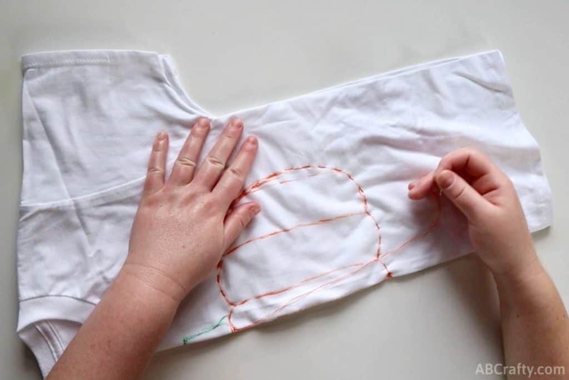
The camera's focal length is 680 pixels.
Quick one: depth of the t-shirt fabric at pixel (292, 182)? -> 65.0 centimeters
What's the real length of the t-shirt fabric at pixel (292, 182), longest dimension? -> 50.0 centimeters
